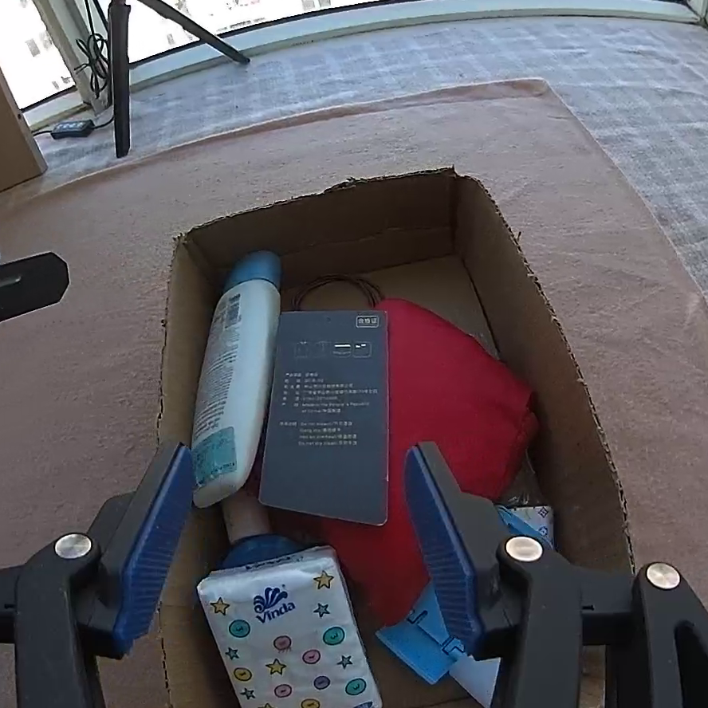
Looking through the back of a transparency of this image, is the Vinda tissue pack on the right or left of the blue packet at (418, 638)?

right

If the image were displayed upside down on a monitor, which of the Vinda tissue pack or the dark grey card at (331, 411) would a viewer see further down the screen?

the dark grey card

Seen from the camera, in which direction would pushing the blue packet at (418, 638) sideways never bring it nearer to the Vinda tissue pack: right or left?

right

